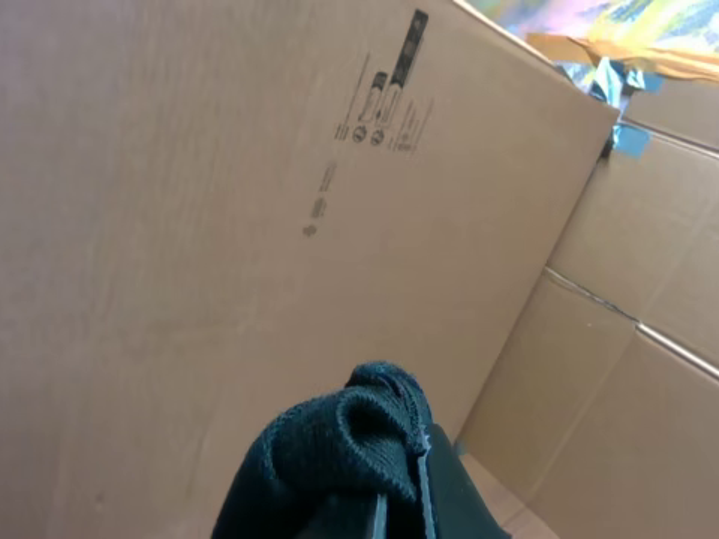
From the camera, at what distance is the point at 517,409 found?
978 mm

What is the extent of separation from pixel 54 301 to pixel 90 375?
3.15 inches

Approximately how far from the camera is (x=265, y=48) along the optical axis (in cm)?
34.7

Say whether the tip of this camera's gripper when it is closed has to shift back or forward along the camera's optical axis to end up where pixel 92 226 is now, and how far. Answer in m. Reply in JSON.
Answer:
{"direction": "forward", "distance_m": 0.241}

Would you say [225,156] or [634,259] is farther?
[634,259]

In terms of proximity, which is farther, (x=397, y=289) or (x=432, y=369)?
(x=432, y=369)

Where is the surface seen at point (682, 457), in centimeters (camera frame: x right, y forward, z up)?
(53.3, 74.8, -31.1)

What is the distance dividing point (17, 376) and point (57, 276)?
85 mm

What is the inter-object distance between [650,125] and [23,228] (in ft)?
2.890

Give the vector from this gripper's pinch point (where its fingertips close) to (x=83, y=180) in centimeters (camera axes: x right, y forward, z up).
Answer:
(-17.8, 22.1, 8.9)

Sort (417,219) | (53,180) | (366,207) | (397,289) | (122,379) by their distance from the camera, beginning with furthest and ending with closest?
(397,289) → (417,219) → (366,207) → (122,379) → (53,180)

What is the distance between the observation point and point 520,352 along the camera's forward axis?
0.972 metres

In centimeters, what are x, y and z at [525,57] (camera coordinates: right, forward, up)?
(19.4, 55.3, 24.9)

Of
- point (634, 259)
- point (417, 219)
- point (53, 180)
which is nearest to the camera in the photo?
point (53, 180)

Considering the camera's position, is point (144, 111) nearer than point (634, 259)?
Yes

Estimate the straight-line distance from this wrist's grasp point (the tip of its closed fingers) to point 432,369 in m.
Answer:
0.737

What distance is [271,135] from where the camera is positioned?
38.7 centimetres

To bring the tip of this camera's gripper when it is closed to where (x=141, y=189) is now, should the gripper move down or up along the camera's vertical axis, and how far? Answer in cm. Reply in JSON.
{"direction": "up", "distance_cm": 8.8}

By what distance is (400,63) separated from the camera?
438 mm

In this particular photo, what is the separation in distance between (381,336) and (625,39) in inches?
28.25

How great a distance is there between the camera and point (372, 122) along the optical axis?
1.483ft

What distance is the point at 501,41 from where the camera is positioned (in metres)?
0.512

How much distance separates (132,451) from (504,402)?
74.5cm

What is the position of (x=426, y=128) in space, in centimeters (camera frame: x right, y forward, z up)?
(7.1, 50.5, 14.8)

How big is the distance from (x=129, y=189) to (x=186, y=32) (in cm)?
10.7

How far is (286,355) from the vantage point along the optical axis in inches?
21.73

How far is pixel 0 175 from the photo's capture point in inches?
11.37
